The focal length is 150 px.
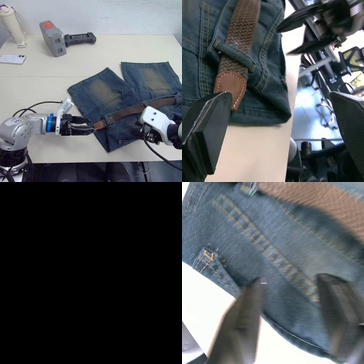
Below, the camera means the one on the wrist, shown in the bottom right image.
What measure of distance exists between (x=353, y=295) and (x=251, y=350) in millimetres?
53

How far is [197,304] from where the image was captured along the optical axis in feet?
0.472

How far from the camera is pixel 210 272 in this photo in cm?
13.9

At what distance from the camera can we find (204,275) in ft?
0.439

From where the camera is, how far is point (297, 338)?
0.129 meters

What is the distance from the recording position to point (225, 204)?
0.427 feet

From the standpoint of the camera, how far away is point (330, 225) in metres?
0.124

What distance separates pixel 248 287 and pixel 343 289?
48mm

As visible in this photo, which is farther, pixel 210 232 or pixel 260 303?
pixel 210 232

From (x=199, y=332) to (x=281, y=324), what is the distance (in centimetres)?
7.9

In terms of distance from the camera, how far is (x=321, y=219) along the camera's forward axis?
125mm

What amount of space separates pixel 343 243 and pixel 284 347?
0.107m

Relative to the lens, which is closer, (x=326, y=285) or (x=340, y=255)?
(x=326, y=285)

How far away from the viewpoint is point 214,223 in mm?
131

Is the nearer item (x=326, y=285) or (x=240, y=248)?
(x=326, y=285)

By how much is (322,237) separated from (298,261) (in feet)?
0.096

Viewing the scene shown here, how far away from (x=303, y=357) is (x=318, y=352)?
0.054ft

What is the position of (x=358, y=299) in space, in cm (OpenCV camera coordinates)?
(3.7, 1.2, 6.2)

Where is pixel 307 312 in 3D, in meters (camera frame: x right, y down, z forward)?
(0.029, 0.033, 0.124)

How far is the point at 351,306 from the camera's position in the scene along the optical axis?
0.060 m

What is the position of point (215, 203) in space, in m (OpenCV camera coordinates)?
(-0.049, -0.060, 0.130)
